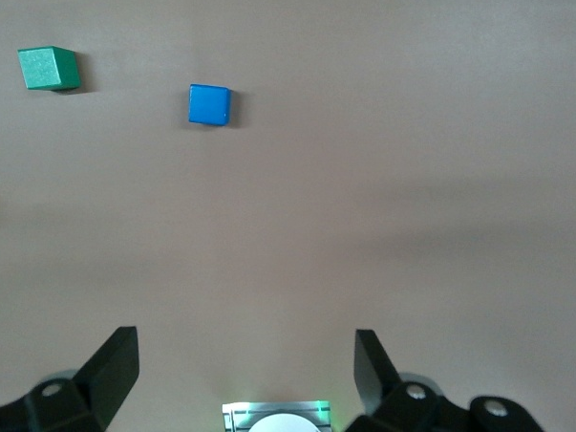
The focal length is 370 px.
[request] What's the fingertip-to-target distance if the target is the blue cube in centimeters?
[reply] Estimated at 38.5 centimetres.
